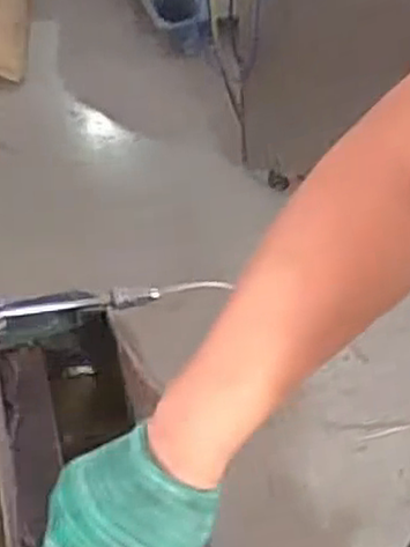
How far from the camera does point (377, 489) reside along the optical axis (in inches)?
63.15

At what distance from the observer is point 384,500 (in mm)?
1594

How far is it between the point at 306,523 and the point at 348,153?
1261mm

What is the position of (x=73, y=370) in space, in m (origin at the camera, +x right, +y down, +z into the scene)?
(-0.150, 0.111, 0.934)

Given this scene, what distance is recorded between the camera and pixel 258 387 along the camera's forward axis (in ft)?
1.588

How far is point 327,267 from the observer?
1.494ft

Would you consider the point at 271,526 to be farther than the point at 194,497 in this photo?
Yes

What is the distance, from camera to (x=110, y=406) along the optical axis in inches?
38.08

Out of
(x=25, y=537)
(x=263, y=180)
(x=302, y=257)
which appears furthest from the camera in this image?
(x=263, y=180)

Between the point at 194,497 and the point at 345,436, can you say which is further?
the point at 345,436

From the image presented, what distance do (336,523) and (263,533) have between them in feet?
0.486

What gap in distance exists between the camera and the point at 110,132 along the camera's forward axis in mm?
2572

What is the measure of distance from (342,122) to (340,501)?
41.09 inches

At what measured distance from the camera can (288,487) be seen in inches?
62.78

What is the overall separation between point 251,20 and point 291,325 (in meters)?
1.392

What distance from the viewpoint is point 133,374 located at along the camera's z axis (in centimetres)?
80.2

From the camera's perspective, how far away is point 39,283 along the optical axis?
8.229 ft

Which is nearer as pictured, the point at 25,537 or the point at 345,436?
the point at 25,537

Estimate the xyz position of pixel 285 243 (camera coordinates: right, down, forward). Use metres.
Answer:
(0.045, -0.016, 0.447)

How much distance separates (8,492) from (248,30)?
130.0 centimetres

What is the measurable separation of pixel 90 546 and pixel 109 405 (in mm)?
495

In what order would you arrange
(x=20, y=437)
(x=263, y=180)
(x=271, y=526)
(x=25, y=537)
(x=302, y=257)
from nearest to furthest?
1. (x=302, y=257)
2. (x=25, y=537)
3. (x=20, y=437)
4. (x=271, y=526)
5. (x=263, y=180)

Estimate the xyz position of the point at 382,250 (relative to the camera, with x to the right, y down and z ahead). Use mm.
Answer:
(101, -13, 459)
